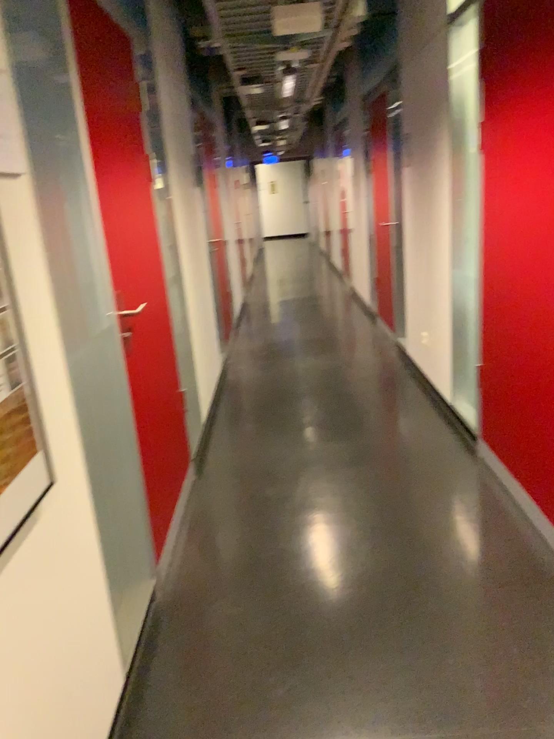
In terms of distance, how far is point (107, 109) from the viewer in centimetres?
200

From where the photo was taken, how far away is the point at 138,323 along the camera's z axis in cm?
219

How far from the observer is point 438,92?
11.6 feet

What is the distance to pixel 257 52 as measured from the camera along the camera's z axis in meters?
4.51

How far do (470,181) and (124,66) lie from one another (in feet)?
5.78

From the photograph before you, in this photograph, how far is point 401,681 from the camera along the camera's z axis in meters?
1.78

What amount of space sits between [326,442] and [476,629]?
1.65m

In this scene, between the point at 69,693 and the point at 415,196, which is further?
the point at 415,196

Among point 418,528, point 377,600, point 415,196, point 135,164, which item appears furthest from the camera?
point 415,196

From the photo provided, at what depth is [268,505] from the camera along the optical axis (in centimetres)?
286

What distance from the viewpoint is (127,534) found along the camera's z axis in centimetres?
198

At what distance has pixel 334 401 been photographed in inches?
162

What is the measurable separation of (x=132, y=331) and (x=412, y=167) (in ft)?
9.35

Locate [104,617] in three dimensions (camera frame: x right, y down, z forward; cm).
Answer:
(-44, 65, 156)

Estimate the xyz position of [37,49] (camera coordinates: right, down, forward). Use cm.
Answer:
(-56, -73, 144)

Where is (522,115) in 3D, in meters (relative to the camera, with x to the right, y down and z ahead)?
(0.95, -0.95, 2.37)

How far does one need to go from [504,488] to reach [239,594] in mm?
1319

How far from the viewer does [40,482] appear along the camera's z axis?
4.00 ft

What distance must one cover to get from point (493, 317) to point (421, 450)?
83 centimetres

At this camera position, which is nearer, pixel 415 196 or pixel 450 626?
pixel 450 626

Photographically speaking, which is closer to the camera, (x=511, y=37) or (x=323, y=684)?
(x=323, y=684)

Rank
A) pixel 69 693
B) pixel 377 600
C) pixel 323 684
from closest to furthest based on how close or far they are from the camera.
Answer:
pixel 69 693, pixel 323 684, pixel 377 600

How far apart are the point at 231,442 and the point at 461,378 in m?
1.39
